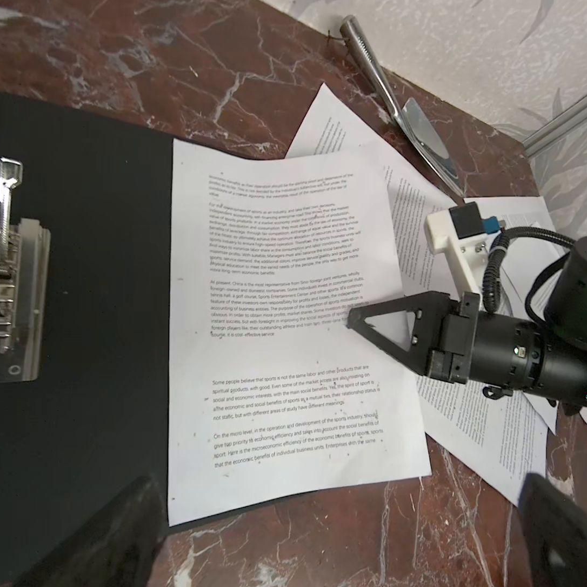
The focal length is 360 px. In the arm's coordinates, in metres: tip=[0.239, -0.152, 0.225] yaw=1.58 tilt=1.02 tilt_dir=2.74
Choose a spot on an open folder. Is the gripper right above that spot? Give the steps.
Open folder: at (75, 302)
Spot straight below the gripper: (170, 482)
Offset right in the picture ≈ -0.083 m
Offset up in the picture ≈ 0.110 m
Picture right, in the arm's axes = (cos(yaw), sin(yaw)) = (cos(1.58), sin(1.58)) = (-0.009, 1.000)
Picture up, in the arm's axes = (-sin(yaw), cos(yaw)) = (-1.000, -0.009)
Move = offset right × picture right + offset up × picture up = -0.083 × (-0.009, 1.000) + 0.110 × (-1.000, -0.009) = (-0.109, -0.084) m
Target = tip + move = (0.239, -0.152) + (-0.109, -0.084) = (0.130, -0.236) m
Length of the move = √((-0.109)² + (-0.084)²) = 0.138 m
Lined up (within 0.02 m)? 0.138 ≥ 0.02, so no
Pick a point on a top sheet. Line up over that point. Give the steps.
Top sheet: at (288, 325)
Spot straight below the gripper: (170, 482)
Offset right in the picture ≈ 0.084 m
Offset up in the picture ≈ 0.123 m
Picture right, in the arm's axes = (cos(yaw), sin(yaw)) = (cos(1.58), sin(1.58)) = (-0.009, 1.000)
Picture up, in the arm's axes = (-sin(yaw), cos(yaw)) = (-1.000, -0.009)
Move = offset right × picture right + offset up × picture up = 0.084 × (-0.009, 1.000) + 0.123 × (-1.000, -0.009) = (-0.124, 0.083) m
Target = tip + move = (0.239, -0.152) + (-0.124, 0.083) = (0.115, -0.069) m
Length of the move = √((-0.124)² + 0.083²) = 0.149 m
Lined up before the move (within 0.02 m)? 0.149 ≥ 0.02, so no
